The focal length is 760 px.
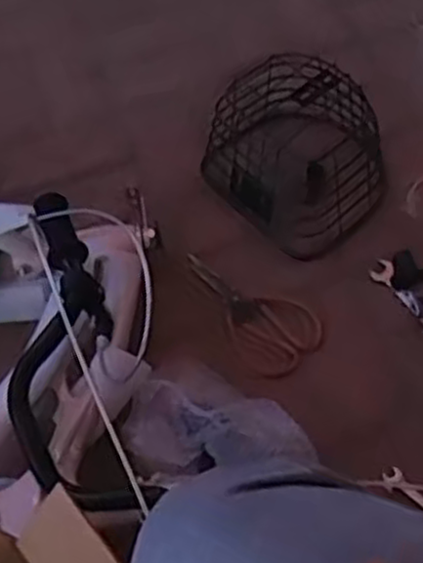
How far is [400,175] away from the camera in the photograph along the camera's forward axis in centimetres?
99.6

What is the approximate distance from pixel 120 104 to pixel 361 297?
486 millimetres

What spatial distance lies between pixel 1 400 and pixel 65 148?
0.466 m

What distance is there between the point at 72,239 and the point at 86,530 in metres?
0.424

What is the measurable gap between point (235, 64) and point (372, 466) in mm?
649

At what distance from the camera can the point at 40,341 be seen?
0.799 metres

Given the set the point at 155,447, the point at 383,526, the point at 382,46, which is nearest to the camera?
the point at 383,526

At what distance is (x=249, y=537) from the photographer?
1.181 ft

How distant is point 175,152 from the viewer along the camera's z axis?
112.9 cm

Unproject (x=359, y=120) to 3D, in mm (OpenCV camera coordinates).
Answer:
(199, -216, 988)

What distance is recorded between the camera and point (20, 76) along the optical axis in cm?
120.1

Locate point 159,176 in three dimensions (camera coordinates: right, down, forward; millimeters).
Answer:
(-71, -149, 1065)

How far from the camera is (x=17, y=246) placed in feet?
2.983

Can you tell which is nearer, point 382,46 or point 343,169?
point 343,169

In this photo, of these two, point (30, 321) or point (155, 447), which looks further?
point (30, 321)

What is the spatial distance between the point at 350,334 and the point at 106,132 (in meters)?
0.494

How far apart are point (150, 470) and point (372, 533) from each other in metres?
0.468

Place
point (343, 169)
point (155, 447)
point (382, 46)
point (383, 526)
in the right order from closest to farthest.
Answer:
point (383, 526), point (155, 447), point (343, 169), point (382, 46)

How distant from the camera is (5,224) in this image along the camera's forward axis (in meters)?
0.874

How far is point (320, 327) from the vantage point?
0.912m

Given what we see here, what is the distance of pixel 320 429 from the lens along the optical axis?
0.846 metres

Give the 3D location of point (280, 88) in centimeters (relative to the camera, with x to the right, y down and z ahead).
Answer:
(9.4, -26.2, 100.5)

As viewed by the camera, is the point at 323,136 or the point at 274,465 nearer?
the point at 274,465
